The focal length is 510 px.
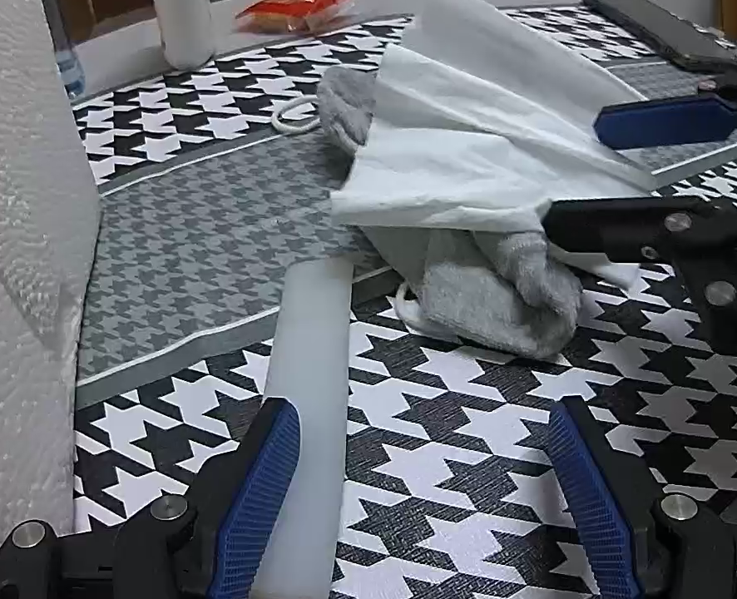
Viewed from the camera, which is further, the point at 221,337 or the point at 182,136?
the point at 182,136

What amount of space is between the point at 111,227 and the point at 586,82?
0.204 meters

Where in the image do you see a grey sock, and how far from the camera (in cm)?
(493, 294), 15.0 cm

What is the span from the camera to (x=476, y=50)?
17.8 centimetres

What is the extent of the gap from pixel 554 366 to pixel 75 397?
0.495ft

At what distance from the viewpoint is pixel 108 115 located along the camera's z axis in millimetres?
269

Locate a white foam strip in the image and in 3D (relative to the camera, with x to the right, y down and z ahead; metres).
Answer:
[311,443], at (-0.015, 0.036, 0.125)

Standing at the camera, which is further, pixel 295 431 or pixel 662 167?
pixel 662 167

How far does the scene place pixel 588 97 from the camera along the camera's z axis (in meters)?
0.177

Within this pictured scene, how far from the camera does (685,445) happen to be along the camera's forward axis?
0.404 ft

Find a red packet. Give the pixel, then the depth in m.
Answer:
(298, 5), 0.321 m

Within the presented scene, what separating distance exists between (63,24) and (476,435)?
1.184 feet

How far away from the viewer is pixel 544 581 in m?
0.105

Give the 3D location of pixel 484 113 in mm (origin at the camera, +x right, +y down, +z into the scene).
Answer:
(41, -66, 171)

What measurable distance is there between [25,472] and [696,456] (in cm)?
17.8

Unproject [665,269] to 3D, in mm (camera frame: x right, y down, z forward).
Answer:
(111, -10, 169)

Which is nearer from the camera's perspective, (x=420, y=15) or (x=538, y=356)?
(x=538, y=356)

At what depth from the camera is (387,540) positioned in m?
0.116

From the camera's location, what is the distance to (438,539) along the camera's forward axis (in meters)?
0.115

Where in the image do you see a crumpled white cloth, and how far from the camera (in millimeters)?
[461, 133], 169 millimeters

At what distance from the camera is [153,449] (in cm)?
13.3
